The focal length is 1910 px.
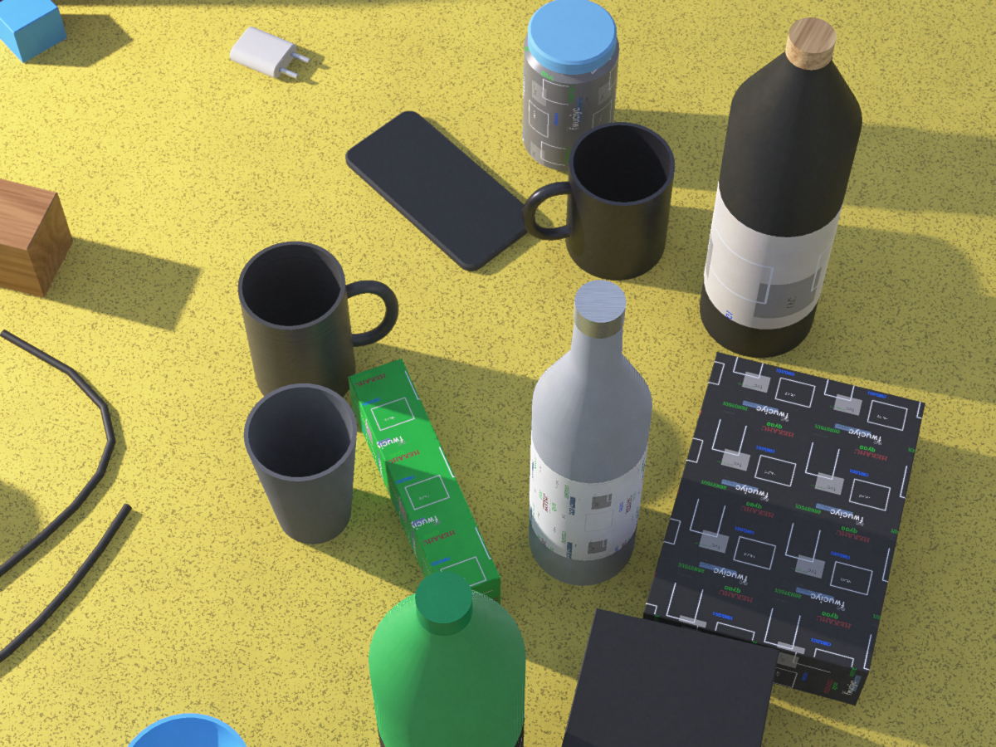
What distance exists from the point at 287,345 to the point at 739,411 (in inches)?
12.72

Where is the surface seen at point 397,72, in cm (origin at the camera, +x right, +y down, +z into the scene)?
(-8.4, -25.1, 159.9)

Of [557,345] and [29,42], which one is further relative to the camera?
[29,42]

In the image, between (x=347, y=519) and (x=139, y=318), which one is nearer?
(x=347, y=519)

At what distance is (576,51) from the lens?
4.712 feet

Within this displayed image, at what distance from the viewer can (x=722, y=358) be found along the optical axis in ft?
4.532

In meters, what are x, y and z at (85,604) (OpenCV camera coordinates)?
(-0.289, 0.162, 1.341)

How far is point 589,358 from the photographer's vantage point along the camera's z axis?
3.738ft

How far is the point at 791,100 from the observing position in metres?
1.231

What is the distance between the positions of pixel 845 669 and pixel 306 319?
0.481m

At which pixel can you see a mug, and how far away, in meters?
(606, 224), 1.428 meters

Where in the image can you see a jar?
[567,77]

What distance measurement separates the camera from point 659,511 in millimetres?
1380

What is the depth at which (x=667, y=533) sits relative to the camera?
4.287 feet

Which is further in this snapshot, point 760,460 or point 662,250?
point 662,250

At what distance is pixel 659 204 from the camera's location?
1423 millimetres

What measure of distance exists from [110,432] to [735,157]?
498 mm

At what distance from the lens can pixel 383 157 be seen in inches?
60.68

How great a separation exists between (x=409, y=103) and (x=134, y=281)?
0.903 feet
